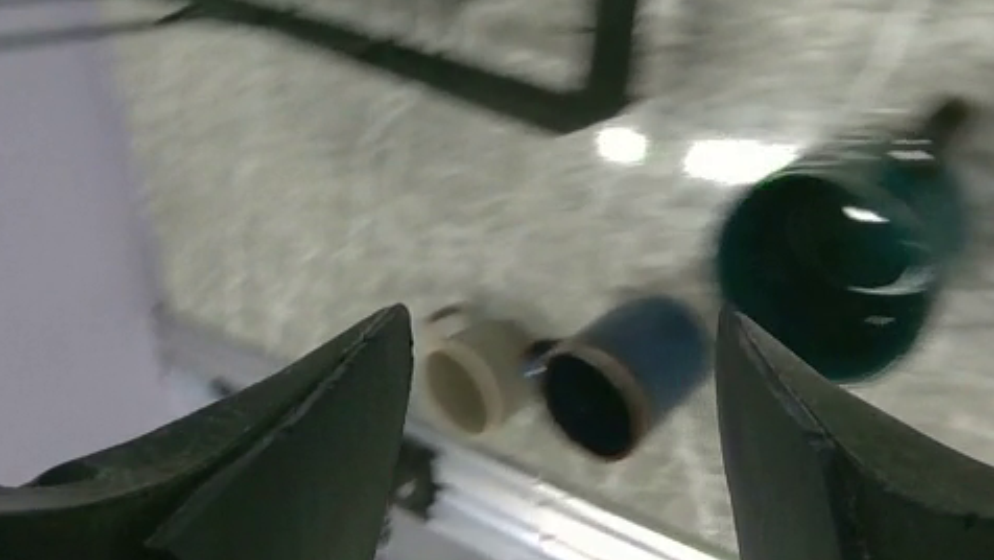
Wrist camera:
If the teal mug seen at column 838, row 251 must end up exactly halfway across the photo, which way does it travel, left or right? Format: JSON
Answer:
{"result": "left"}
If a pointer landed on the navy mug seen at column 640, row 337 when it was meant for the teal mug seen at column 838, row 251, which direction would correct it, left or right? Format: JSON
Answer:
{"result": "right"}
